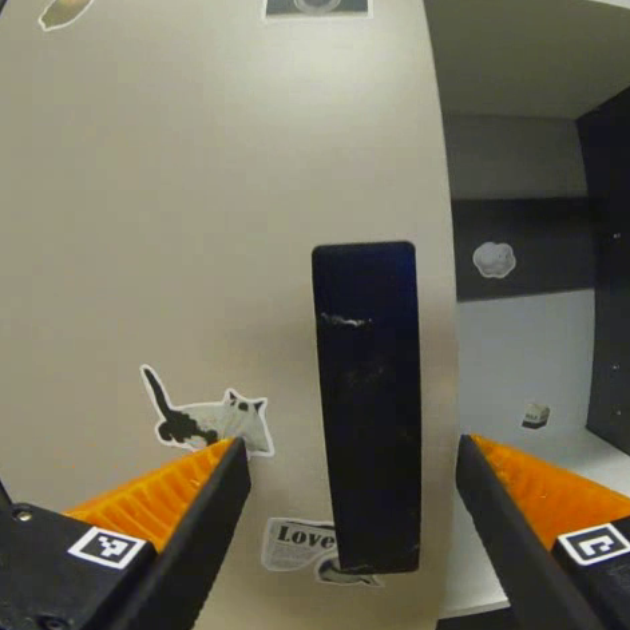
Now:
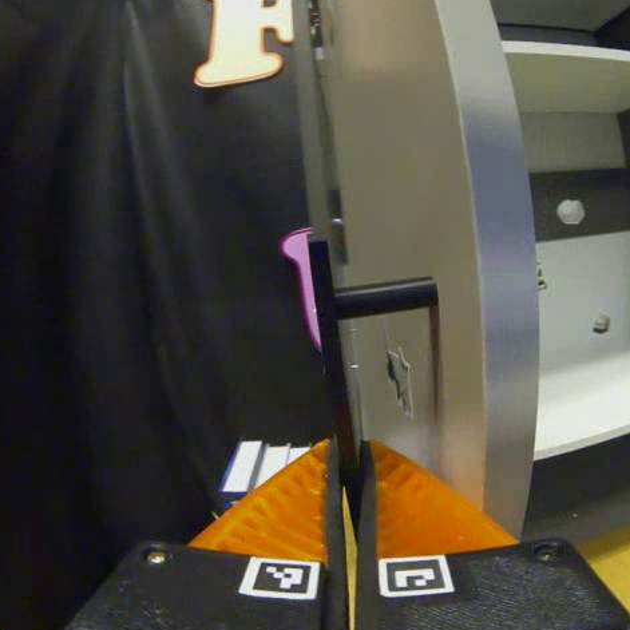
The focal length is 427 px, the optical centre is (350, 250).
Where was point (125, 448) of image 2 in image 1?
hidden
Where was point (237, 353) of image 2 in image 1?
hidden
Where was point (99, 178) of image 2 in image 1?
hidden
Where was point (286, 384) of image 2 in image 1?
hidden
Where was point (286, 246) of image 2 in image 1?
hidden
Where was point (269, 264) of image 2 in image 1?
hidden
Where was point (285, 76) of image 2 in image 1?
hidden
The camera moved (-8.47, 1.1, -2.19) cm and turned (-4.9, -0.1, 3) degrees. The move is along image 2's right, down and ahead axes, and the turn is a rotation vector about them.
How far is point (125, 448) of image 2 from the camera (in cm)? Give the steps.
In image 1: hidden, so can't triangulate
Depth by eye ≈ 59.2 cm
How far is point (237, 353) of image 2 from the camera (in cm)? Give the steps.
In image 1: hidden, so can't triangulate
Depth by eye ≈ 72.9 cm
